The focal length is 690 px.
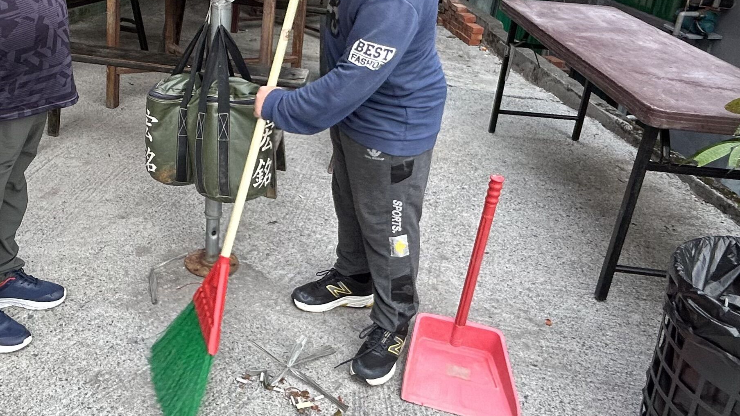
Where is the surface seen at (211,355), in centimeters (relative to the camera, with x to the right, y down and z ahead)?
(-52, 46, 222)

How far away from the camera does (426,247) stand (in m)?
3.55

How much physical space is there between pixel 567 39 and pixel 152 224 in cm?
240

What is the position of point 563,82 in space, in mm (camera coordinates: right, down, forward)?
(1542, -1082, 6100)

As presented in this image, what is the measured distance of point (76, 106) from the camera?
4.61 metres

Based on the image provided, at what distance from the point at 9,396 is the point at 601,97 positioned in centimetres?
461

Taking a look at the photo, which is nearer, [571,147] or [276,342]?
[276,342]

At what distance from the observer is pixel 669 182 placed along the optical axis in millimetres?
4694

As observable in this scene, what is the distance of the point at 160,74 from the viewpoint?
17.3ft

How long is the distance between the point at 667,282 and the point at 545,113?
297 centimetres

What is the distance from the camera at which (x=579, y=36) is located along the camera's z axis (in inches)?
157

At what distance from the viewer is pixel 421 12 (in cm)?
208

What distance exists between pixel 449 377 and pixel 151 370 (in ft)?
3.46

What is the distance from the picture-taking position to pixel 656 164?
10.5 feet

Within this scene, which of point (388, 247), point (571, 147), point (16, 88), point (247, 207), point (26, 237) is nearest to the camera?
point (16, 88)

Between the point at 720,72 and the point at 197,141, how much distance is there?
2.55m

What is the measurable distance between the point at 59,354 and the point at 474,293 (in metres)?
1.77

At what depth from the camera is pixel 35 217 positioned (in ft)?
10.5

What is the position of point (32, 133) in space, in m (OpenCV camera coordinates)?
(-1.18, -0.25, 2.22)

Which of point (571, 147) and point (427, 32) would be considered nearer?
point (427, 32)

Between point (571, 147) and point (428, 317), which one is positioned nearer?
point (428, 317)

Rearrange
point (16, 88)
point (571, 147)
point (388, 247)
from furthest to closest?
point (571, 147) → point (388, 247) → point (16, 88)

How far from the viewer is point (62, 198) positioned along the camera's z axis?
11.2ft
